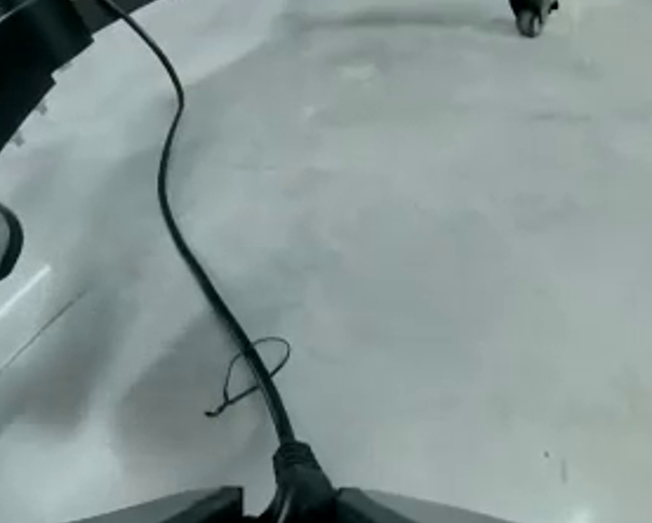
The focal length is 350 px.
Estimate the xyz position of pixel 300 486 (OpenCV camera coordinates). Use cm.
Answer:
(-0.7, 7.1, 9.9)

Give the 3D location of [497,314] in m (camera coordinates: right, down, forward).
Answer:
(0.080, 0.023, 0.157)

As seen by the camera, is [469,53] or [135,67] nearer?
[469,53]

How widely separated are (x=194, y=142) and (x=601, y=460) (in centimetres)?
31.6

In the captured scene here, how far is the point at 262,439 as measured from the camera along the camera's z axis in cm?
13.7

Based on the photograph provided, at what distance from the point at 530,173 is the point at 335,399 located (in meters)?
0.177

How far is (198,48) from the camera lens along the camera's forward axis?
0.384 metres

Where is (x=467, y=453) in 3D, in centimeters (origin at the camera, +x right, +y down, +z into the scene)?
(5.8, 7.4, 12.5)

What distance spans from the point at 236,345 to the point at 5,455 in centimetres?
15.8

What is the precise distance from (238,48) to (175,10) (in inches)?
11.31

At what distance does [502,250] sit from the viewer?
17.7cm

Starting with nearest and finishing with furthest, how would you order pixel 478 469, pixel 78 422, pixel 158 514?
pixel 158 514
pixel 478 469
pixel 78 422

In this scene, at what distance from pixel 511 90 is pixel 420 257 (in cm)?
18.3

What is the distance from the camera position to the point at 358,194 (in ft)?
0.687

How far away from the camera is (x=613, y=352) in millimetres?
140

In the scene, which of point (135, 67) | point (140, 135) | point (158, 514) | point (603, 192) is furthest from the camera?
point (135, 67)

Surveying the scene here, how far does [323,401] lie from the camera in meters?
0.144

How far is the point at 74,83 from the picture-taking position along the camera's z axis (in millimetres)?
419

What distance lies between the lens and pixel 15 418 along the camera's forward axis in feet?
0.498

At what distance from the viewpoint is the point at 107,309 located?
0.611 ft

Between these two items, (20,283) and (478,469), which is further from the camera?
(20,283)

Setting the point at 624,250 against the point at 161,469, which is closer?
the point at 161,469

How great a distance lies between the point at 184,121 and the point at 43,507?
0.296m
